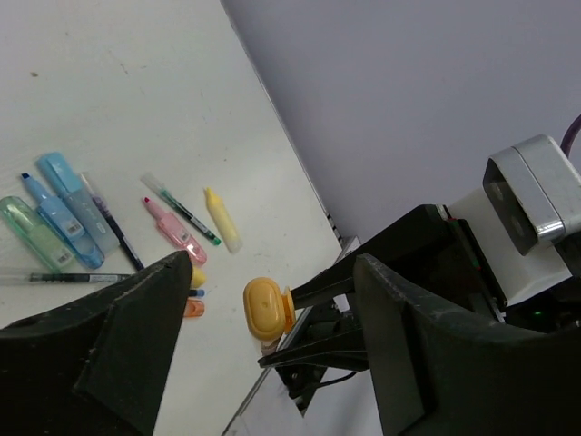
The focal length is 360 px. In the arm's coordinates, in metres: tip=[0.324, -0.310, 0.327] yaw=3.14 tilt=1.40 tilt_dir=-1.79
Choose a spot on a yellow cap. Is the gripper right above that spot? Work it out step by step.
Yellow cap: at (269, 309)
Where the gripper would land: (28, 321)
Offset right in the picture ≈ 0.002 m
Offset up in the picture ≈ -0.019 m, ignoring height (the point only appears above the landing spot because of the viewpoint)
Picture right, in the arm's axes = (cos(yaw), sin(yaw)) = (cos(3.14), sin(3.14)) = (-1.000, 0.002)
Picture up, in the arm's axes = (-sin(yaw), cos(yaw)) = (-0.002, -1.000)
Move = offset right · picture right + offset up · picture up = 0.002 · (-1.000, 0.002) + (-0.019) · (-0.002, -1.000) = (-0.002, 0.019) m
New position = tip + move = (0.324, -0.310) + (-0.002, 0.019) = (0.322, -0.291) m
Distance to move = √((-0.002)² + 0.019²) = 0.019 m
Lined up (within 0.02 m)? 0.019 < 0.02, so yes
